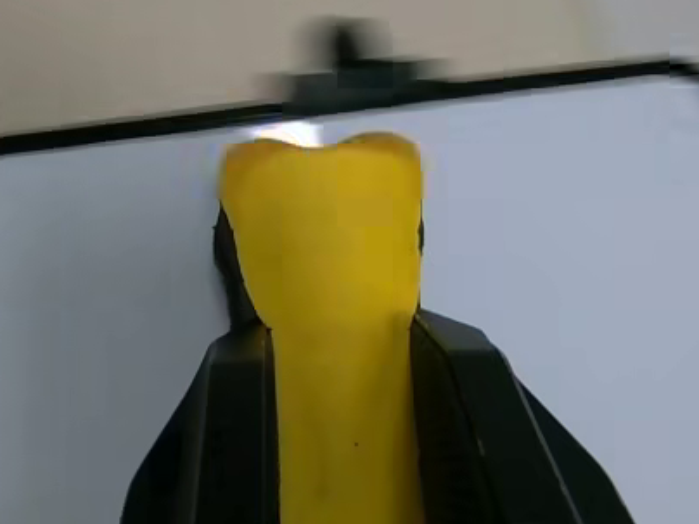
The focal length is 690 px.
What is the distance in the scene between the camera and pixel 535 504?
0.065 metres

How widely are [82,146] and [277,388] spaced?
0.059 m

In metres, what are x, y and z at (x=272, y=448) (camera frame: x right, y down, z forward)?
(-0.008, 0.019, 0.069)

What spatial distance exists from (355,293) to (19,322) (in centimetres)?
5.1

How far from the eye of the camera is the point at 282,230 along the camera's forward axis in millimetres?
99

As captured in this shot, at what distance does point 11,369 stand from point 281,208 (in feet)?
0.153

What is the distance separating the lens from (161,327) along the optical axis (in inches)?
4.10

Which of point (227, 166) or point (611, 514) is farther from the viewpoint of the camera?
point (227, 166)

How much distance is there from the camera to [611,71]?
15.0 cm

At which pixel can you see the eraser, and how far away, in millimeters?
(326,256), 99 millimeters

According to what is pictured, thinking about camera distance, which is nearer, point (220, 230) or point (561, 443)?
point (561, 443)

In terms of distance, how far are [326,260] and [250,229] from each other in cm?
1.2

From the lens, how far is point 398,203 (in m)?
0.104

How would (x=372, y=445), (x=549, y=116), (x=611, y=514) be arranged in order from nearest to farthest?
(x=611, y=514) < (x=372, y=445) < (x=549, y=116)

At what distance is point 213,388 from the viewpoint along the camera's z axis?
2.98 inches

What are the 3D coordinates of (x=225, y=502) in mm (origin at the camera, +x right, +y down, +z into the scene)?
(-12, 23, 63)

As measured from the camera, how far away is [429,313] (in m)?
0.099

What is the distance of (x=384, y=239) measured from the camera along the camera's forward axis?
0.335 ft
